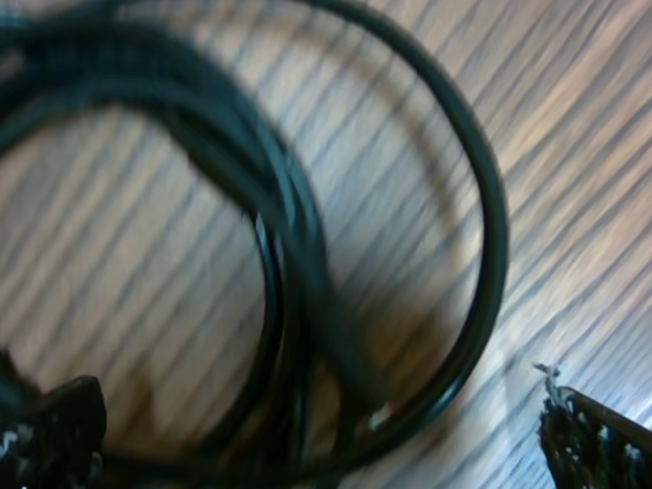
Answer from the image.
What is the distance between the point at (544, 421) and the point at (273, 153), measured point to point in mm? Format: JSON Answer: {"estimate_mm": 90}
is the point at (155, 81) further away than 200 mm from cam
Format: JSON Answer: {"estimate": false}
i need the depth for the point at (122, 232)
Measure in mm. Format: JSON Answer: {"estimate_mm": 124}
Distance from camera: which is greater, the point at (647, 208) or the point at (551, 402)? Format: JSON Answer: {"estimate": "point at (647, 208)"}
Distance of the point at (474, 344) from the lens in mm? Format: JSON Answer: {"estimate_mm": 115}
Give the 3D distance separating the point at (551, 402) and the point at (647, 208). Measure in mm. Format: JSON Answer: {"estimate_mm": 60}
How far away does the point at (544, 421) sit from the point where this was shot in mm? Format: JSON Answer: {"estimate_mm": 95}
